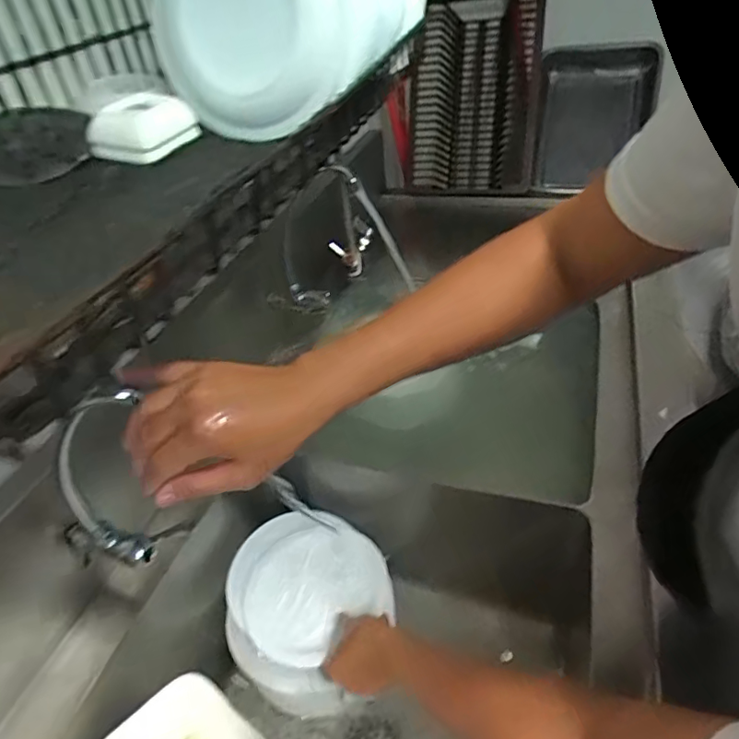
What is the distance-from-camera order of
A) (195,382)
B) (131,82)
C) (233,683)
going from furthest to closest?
1. (233,683)
2. (131,82)
3. (195,382)

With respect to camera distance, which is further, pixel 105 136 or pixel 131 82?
pixel 131 82

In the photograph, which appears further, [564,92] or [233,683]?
[564,92]

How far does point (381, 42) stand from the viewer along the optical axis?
45.8 centimetres

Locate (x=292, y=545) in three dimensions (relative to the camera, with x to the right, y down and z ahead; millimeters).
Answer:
(-110, 251, 751)

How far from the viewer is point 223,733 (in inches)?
23.59

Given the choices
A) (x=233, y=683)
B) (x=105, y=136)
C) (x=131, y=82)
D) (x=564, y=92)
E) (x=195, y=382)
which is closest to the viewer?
(x=195, y=382)

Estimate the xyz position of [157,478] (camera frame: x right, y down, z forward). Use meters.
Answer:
(-0.152, 0.078, 0.377)

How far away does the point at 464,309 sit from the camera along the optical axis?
16.79 inches

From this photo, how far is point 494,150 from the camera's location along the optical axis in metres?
1.32

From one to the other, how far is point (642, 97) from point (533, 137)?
0.903ft

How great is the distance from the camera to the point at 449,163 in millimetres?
1363

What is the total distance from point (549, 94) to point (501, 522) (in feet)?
3.29

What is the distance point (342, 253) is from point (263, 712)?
0.79m

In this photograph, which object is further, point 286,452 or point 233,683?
point 233,683

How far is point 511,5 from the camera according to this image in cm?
111.2

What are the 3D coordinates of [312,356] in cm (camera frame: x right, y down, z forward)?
(-4.5, -1.1, 41.8)

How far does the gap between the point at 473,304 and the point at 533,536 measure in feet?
1.36

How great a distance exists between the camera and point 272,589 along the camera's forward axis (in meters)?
0.70

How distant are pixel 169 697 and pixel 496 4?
145.8 cm

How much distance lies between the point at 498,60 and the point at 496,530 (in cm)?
111.3

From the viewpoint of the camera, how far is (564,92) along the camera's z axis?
3.982ft

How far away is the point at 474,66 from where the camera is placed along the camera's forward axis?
1.27 m
